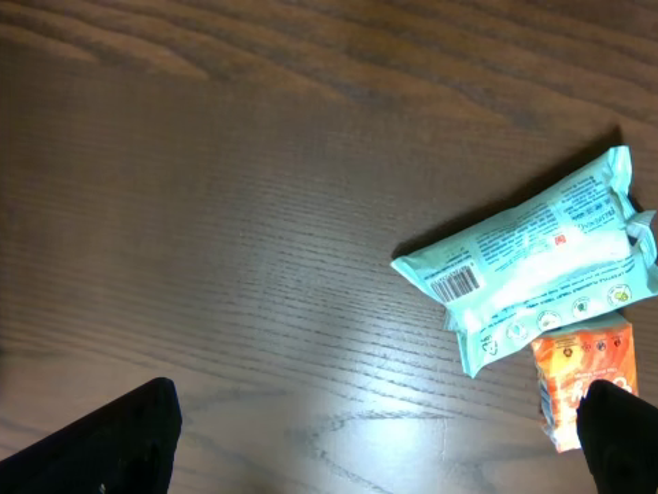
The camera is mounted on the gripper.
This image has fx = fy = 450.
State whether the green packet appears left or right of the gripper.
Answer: Right, I think.
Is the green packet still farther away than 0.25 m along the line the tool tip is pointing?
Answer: No.
